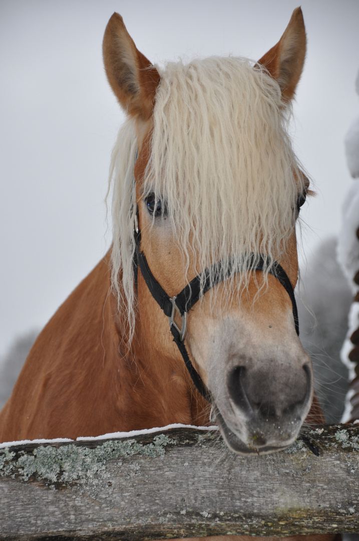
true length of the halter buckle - 60 mm.
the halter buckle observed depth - 692 mm.
